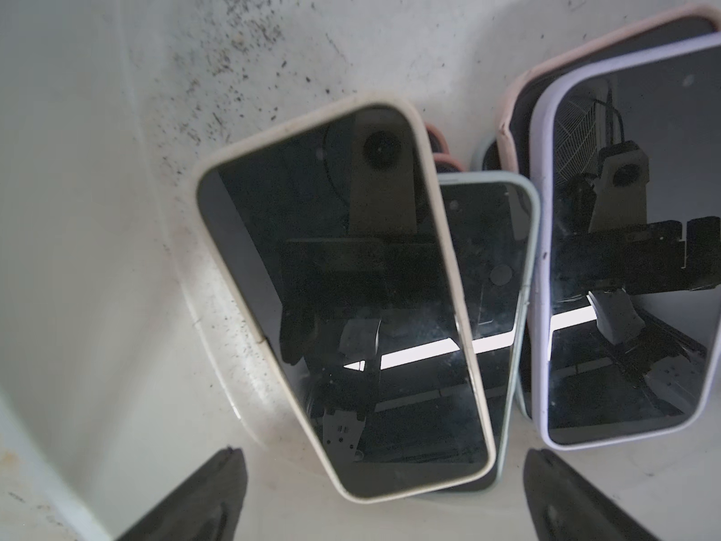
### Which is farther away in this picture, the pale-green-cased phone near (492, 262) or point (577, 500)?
pale-green-cased phone near (492, 262)

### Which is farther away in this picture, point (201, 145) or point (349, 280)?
point (201, 145)

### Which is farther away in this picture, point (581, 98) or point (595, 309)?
point (595, 309)

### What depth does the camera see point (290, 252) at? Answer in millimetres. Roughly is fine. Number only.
100

